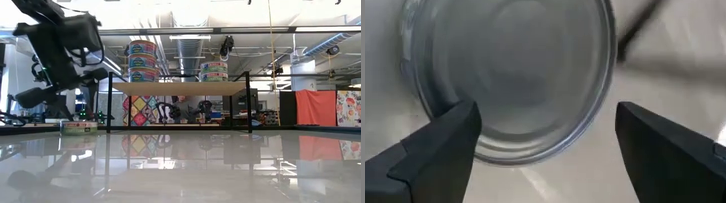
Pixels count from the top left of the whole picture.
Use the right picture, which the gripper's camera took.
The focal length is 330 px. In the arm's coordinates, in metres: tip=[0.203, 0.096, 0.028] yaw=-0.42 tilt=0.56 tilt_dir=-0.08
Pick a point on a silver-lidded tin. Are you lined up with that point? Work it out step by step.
Silver-lidded tin: at (514, 60)
Spot straight below the gripper: (535, 109)
Offset right in the image ≈ -0.007 m
Offset up in the image ≈ 0.019 m
Image right, in the arm's axes = (cos(yaw), sin(yaw)) = (cos(-0.42), sin(-0.42)) = (0.913, -0.408)
Image up, in the arm's axes = (-sin(yaw), cos(yaw)) = (0.408, 0.913)
Move = offset right * image right + offset up * image up = -0.007 * (0.913, -0.408) + 0.019 * (0.408, 0.913) = (0.001, 0.020) m
Target = tip + move = (0.203, 0.096) + (0.001, 0.020) = (0.204, 0.116) m
Distance to move = sqrt(0.001^2 + 0.020^2) = 0.02002 m
Lined up (within 0.02 m)? 0.02002 >= 0.02, so no
